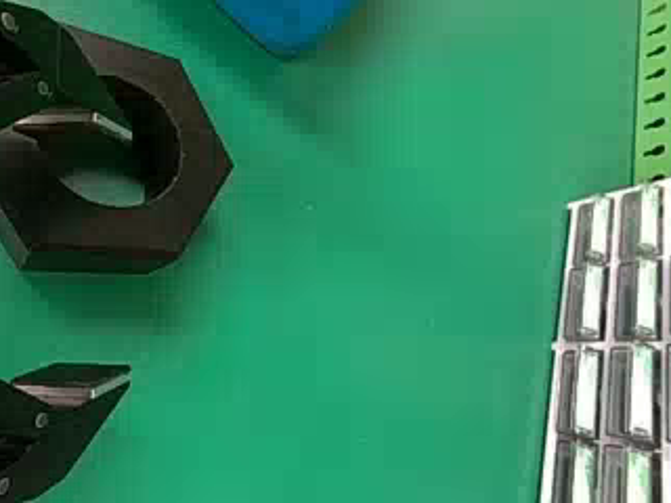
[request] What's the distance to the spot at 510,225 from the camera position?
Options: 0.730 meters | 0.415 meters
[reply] 0.415 meters
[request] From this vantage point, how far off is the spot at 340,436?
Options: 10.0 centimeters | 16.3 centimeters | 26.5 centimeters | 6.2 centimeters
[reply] 26.5 centimeters
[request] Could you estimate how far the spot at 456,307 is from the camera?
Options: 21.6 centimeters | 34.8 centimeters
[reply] 34.8 centimeters
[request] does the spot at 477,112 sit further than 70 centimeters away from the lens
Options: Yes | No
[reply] No
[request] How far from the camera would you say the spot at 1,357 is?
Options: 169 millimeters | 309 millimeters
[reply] 169 millimeters
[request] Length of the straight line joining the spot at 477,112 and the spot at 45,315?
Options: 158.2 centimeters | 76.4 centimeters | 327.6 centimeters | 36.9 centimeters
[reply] 36.9 centimeters
